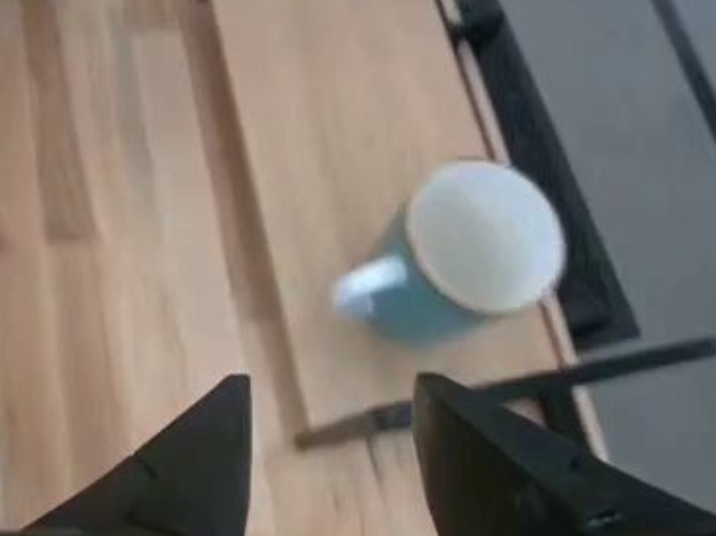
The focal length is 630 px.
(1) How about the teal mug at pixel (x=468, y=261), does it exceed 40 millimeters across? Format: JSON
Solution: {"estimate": true}
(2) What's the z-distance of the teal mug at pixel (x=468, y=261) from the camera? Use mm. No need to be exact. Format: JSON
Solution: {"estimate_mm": 356}
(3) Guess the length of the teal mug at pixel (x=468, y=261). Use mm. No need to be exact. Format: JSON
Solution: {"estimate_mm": 131}
